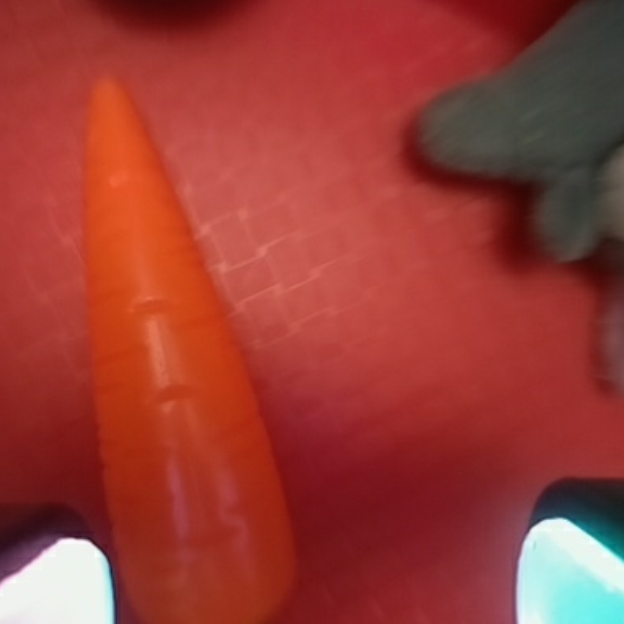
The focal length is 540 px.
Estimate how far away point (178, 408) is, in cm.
8.0
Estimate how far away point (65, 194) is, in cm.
10.4
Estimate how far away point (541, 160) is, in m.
0.099
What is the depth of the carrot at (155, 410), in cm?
8.4
